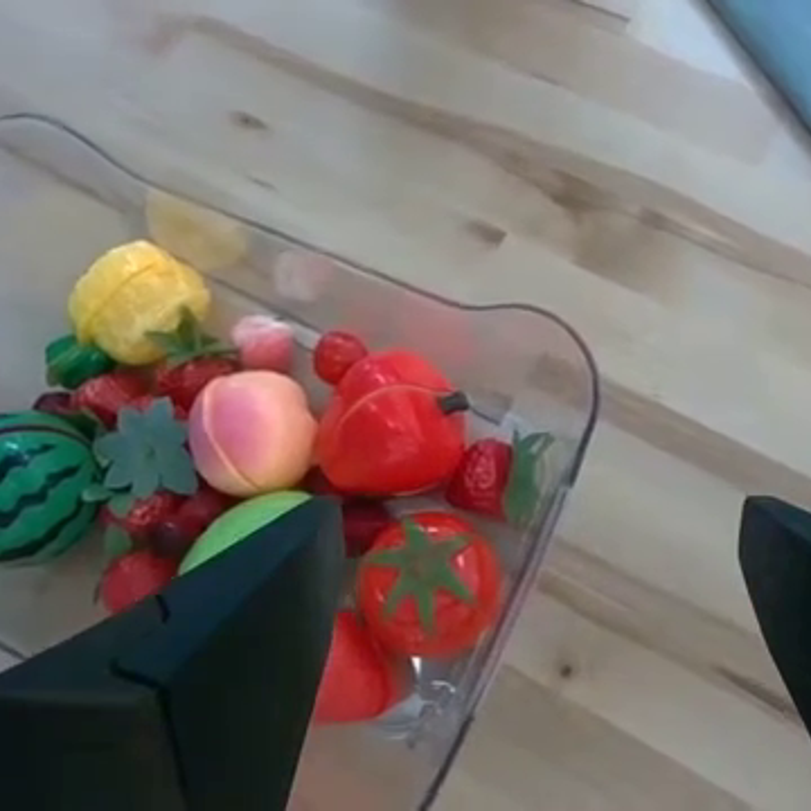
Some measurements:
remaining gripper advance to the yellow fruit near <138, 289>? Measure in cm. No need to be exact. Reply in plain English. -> Moving straight along its axis, the tool tip reaches the level of the yellow fruit near <138, 289> after 22 centimeters.
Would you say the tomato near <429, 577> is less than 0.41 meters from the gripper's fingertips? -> Yes.
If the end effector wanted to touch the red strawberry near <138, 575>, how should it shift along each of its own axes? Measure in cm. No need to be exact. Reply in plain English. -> The hand-frame displacement from the fingertips to the red strawberry near <138, 575> is 15 centimeters to the left, 11 centimeters down and 15 centimeters forward.
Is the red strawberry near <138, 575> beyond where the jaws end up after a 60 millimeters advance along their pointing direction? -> Yes.
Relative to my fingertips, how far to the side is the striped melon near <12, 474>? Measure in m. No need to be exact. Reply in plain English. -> Measured left/right from the fingertips, the striped melon near <12, 474> sits 0.19 meters to the left.
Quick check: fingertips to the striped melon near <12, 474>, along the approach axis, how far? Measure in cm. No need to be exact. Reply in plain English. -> Moving straight along its axis, the tool tip reaches the level of the striped melon near <12, 474> after 15 centimeters.
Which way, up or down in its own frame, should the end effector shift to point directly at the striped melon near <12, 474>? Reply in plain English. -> In the tool frame, pointing straight at the striped melon near <12, 474> requires the gripper to move down.
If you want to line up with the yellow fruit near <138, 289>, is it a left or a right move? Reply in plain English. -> For alignment with the yellow fruit near <138, 289>, the direction of travel is left.
